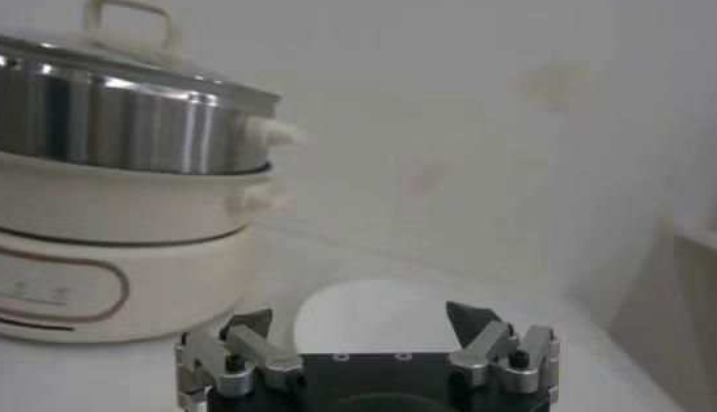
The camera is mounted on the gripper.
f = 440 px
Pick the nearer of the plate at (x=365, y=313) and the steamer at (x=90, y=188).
The steamer
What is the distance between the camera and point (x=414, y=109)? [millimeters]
~691 millimeters
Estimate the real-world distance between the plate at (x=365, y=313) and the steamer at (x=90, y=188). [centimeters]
~29.6 centimeters
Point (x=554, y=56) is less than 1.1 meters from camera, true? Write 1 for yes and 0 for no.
1
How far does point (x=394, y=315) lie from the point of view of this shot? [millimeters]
~491 millimeters
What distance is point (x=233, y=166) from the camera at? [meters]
~0.357 meters
